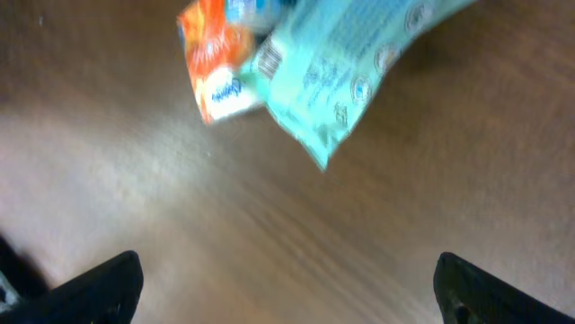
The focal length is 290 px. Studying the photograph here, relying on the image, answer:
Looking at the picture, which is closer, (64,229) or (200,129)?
(200,129)

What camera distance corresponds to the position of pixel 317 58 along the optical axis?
134mm

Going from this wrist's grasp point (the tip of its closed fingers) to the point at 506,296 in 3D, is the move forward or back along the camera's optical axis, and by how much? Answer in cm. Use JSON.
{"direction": "back", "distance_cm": 2.9}

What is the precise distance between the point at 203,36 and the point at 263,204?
121mm

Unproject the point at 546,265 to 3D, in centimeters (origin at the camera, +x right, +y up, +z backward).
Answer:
(13.2, -5.3, -14.6)

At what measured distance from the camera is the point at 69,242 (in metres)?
0.36

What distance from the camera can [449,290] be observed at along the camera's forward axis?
8.6 cm

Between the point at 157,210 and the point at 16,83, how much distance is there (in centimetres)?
25.8

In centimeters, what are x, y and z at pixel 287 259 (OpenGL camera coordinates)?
(0.2, -7.3, -21.7)

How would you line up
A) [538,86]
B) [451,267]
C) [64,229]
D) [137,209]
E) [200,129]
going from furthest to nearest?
[64,229], [137,209], [200,129], [538,86], [451,267]

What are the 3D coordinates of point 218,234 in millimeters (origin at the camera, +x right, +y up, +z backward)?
(-55, -61, -244)

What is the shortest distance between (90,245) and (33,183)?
0.12m

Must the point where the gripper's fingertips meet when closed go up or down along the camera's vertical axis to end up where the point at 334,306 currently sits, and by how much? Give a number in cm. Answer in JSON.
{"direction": "down", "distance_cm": 6.8}

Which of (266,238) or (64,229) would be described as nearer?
(266,238)

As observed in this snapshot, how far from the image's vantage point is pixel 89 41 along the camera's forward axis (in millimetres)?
276

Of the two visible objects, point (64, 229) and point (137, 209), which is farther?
point (64, 229)

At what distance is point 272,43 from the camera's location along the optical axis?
14.1 centimetres

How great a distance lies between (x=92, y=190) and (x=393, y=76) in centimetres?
32.2

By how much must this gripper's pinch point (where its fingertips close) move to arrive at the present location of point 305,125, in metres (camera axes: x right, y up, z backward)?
(0.012, 0.054, -0.065)

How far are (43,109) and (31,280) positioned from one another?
0.27 metres

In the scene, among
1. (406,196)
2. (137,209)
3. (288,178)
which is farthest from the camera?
(137,209)

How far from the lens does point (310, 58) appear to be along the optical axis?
13.5 centimetres

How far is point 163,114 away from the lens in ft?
0.81

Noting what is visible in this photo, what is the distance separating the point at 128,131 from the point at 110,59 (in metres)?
0.07

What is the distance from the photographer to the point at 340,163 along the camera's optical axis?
0.19 meters

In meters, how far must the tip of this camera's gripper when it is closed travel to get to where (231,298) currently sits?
0.18

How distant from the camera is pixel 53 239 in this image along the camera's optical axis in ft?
1.24
